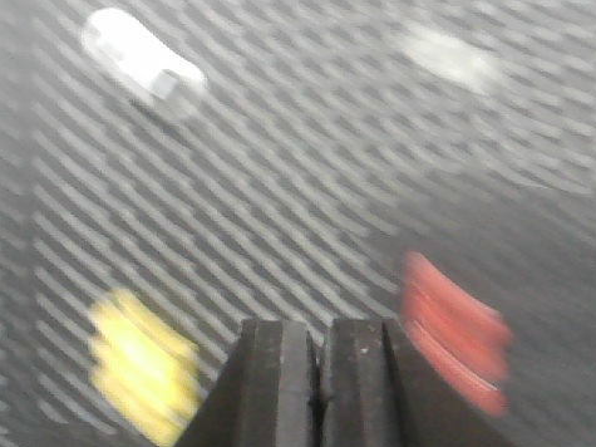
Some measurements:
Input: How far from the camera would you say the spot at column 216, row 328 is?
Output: 14.2 in
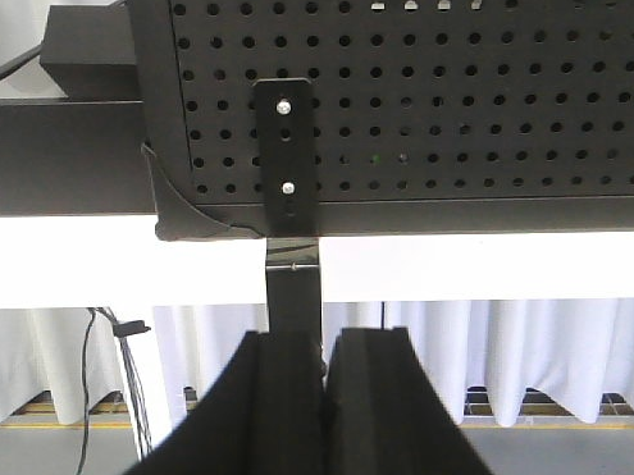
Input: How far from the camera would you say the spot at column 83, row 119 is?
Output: 14.5 in
